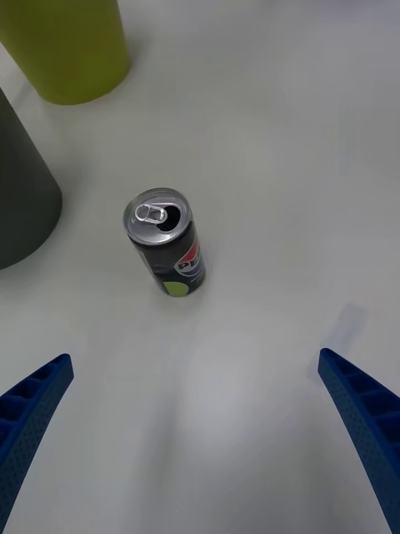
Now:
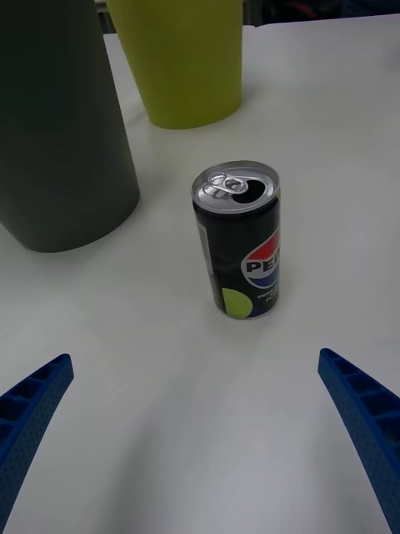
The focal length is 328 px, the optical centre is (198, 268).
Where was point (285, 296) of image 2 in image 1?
[210, 269]
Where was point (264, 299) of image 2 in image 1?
[196, 280]
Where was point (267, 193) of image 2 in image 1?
[183, 219]
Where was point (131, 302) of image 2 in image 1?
[90, 302]
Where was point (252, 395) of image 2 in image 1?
[202, 351]
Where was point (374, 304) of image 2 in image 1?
[273, 262]
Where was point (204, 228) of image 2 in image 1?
[141, 252]
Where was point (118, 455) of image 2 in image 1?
[121, 418]
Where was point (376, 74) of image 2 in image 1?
[251, 16]
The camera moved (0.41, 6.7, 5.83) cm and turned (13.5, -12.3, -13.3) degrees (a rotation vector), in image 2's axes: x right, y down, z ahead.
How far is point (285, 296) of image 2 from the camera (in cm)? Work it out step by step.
Same point in image 1: (210, 269)
Lens distortion: small
Without the rotation = (210, 269) rotated by (-13.5, 12.3, 13.3) degrees = (273, 360)
Shift in y = 360 − 296 = 64 px
Pixels from centre = 360 − 268 = 92 px
Depth = (focal length × move down − pixels from centre × move ahead) ÷ shift = (328 × 6.7 − 92 × 5.83) ÷ 64 = (2197.6 − 536.36) ÷ 64 = 1661.24 ÷ 64 = 26.0 cm
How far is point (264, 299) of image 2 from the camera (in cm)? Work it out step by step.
Same point in image 1: (196, 280)
Lens distortion: small
Without the rotation = (196, 280) rotated by (-13.5, 12.3, 13.3) degrees = (256, 368)
Shift in y = 368 − 299 = 69 px
Pixels from centre = 368 − 268 = 100 px
Depth = (focal length × move down − pixels from centre × move ahead) ÷ shift = (328 × 6.7 − 100 × 5.83) ÷ 69 = (2197.6 − 583) ÷ 69 = 1614.6 ÷ 69 = 23.4 cm
